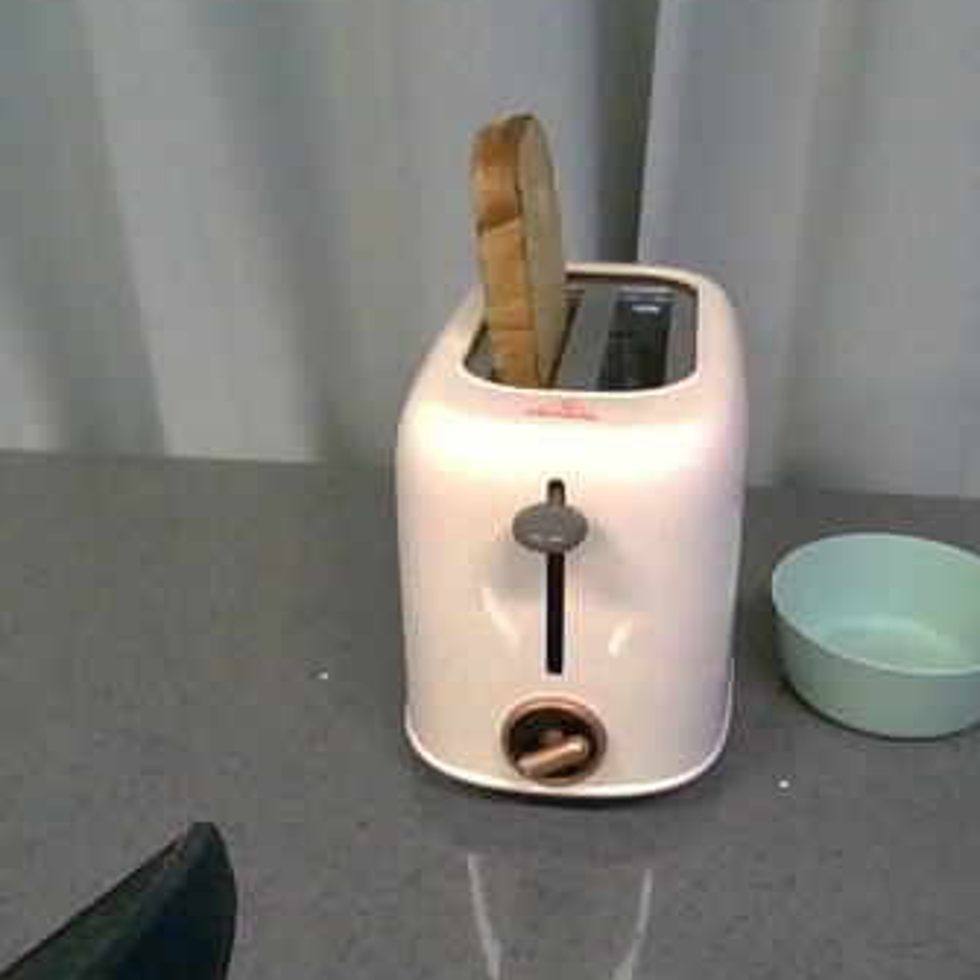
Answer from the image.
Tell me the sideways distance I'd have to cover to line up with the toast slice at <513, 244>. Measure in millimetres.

left 34 millimetres

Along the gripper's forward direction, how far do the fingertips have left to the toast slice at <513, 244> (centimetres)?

36.1 centimetres

